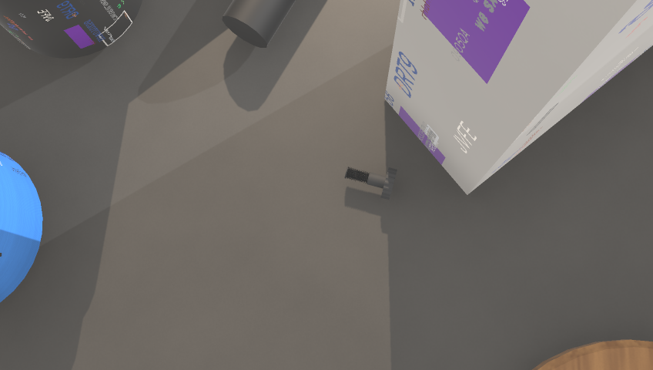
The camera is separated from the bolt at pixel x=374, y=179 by thirty-two centimetres.
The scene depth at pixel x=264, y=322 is thirty-two centimetres.
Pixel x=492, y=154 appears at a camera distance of twenty-six centimetres.
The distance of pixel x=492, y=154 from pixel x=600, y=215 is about nine centimetres.
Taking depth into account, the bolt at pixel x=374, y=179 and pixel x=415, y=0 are eleven centimetres apart.
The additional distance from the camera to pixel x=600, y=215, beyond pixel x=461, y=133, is five centimetres.
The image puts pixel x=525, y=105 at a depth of twenty-one centimetres.
